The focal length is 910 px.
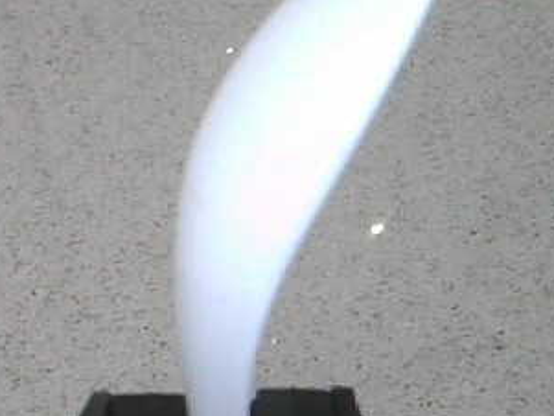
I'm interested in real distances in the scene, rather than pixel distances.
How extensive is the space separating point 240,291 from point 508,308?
38.5 centimetres

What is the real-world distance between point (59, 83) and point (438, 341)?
268 millimetres

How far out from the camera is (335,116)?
8.9cm

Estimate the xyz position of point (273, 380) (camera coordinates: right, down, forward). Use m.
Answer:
(-0.002, 0.082, 0.430)

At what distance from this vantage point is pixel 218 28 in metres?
0.57

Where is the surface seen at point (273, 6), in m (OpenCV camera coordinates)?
(-0.003, -0.129, 0.583)

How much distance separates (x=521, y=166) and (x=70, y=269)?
0.821ft

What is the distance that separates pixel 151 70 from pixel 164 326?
0.579 feet

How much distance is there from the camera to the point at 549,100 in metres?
0.54

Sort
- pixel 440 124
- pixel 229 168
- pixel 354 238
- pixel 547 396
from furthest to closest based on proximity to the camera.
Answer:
pixel 440 124
pixel 354 238
pixel 547 396
pixel 229 168

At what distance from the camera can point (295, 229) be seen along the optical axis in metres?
0.09

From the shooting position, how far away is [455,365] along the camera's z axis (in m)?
0.44

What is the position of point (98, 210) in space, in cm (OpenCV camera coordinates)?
(-9.7, 0.2, 48.5)

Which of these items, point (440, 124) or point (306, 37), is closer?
point (306, 37)

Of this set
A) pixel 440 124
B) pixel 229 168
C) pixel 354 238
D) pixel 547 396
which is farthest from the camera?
pixel 440 124

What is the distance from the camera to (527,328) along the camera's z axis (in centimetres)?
44.9

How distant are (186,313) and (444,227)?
39.9 centimetres

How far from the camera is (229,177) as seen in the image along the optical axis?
9.0 cm

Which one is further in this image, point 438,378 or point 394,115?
point 394,115

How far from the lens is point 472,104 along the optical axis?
21.10 inches

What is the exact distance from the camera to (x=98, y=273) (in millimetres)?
461

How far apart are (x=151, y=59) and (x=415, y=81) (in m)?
0.16
